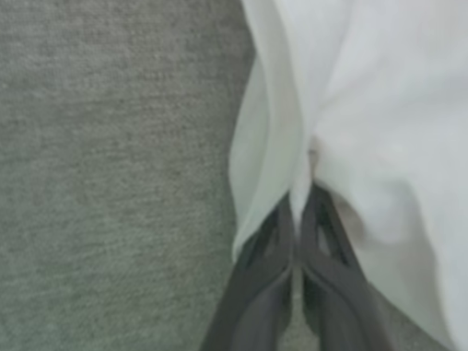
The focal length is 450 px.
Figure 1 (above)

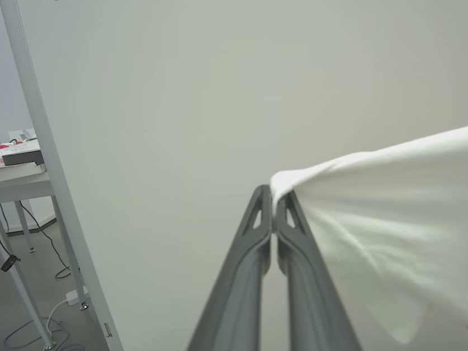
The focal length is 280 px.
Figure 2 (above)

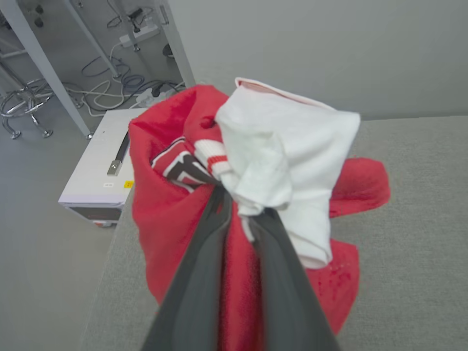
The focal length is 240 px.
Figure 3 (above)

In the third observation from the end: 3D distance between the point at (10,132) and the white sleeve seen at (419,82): 0.087 m.
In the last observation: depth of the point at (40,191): 0.862 m.
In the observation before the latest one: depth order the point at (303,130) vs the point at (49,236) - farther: The point at (49,236).
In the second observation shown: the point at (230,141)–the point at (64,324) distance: 1.363 m.
